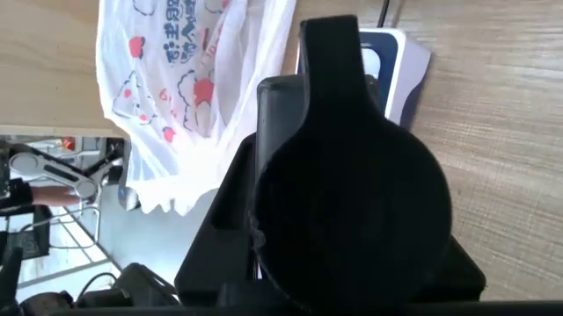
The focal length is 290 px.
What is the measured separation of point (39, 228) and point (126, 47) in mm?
2710

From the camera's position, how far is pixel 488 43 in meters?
0.221

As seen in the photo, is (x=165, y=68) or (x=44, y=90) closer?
(x=165, y=68)

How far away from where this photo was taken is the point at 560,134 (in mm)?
195

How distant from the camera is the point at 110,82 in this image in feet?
1.122

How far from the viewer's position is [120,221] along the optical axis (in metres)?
2.157

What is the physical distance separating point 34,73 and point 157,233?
1430 mm

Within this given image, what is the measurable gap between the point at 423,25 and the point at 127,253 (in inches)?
92.33

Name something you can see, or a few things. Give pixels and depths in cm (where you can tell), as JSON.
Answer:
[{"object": "shopping bag", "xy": [186, 88], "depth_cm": 41.8}, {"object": "scanner", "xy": [400, 61], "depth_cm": 19.8}, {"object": "box", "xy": [274, 123]}]

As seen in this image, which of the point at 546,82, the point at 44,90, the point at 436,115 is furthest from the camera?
the point at 44,90

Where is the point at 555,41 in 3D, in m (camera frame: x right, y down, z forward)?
(0.191, -0.081, 0.197)

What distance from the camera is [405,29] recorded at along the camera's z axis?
25.9cm

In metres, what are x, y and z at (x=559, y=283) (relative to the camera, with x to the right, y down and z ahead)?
(0.192, 0.087, 0.197)

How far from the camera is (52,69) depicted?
1.899ft

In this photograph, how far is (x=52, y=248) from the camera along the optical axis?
2.410m

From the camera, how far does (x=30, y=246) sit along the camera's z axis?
2286 millimetres

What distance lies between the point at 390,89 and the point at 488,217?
128 millimetres

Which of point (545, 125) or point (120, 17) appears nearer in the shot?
point (545, 125)
